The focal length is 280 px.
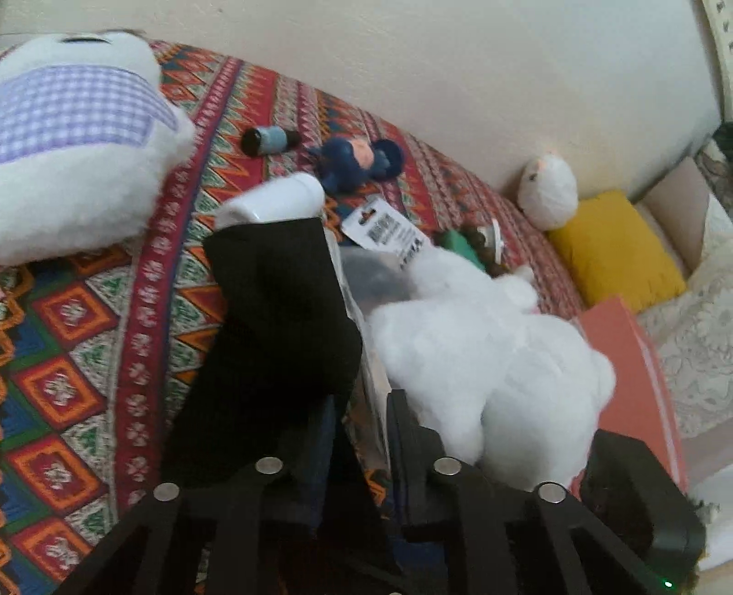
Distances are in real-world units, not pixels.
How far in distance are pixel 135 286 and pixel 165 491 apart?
97 millimetres

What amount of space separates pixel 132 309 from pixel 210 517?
10.0 centimetres

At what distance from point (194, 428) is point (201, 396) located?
0.015 m

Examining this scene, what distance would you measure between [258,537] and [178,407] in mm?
76

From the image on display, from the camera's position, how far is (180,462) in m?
0.084

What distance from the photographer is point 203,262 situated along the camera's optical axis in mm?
132

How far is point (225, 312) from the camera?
0.128 meters

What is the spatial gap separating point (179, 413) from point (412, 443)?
0.094 metres

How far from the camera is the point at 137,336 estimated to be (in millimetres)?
95

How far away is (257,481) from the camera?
0.063 metres

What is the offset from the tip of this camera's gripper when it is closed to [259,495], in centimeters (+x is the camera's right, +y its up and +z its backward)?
(-2.7, -1.4, 7.4)

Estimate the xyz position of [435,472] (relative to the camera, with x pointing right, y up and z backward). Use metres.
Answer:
(0.020, -0.047, -0.068)

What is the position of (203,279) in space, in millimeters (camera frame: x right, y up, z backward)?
(-83, 14, -128)

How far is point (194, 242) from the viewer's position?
0.438ft

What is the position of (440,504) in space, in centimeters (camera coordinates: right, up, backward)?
(2.0, -5.2, -5.9)

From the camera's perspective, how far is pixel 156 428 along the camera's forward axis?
0.276ft

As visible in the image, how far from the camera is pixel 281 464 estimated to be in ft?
0.229

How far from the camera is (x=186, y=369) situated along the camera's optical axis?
0.342 feet

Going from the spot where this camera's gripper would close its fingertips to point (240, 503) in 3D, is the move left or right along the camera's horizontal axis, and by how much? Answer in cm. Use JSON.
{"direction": "left", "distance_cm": 3.1}

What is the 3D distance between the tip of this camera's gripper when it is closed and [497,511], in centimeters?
8.8

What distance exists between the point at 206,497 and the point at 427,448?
69mm
